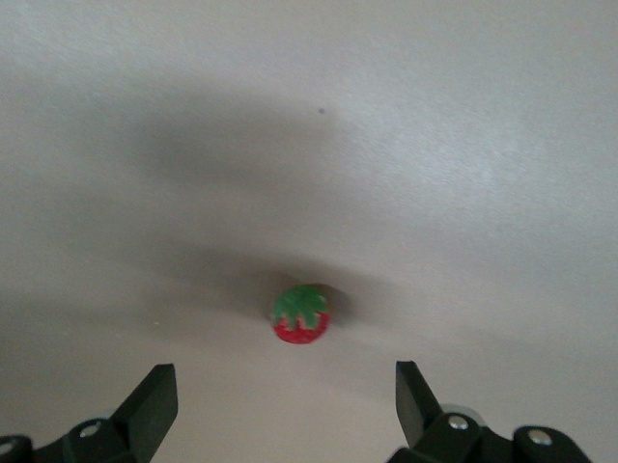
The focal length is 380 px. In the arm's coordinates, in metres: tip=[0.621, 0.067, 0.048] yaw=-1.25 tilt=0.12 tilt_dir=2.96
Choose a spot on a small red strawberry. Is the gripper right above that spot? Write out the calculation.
Small red strawberry: at (301, 315)
Where the gripper would land: (292, 338)
Gap right in the image: about 0.005 m
Gap up in the image: about 0.012 m
Image right, in the arm's axes = (cos(yaw), sin(yaw)) = (cos(-1.25), sin(-1.25)) = (0.315, -0.949)
Image up, in the arm's axes = (-sin(yaw), cos(yaw)) = (0.949, 0.315)
Move = gap right * image right + gap up * image up = 0.005 * (0.315, -0.949) + 0.012 * (0.949, 0.315) = (0.013, -0.001) m
New position = tip + move = (0.621, 0.067) + (0.013, -0.001) = (0.634, 0.066) m
Distance to move = sqrt(0.013^2 + (-0.001)^2) = 0.013 m
Lined up (within 0.02 m)? 0.013 < 0.02, so yes
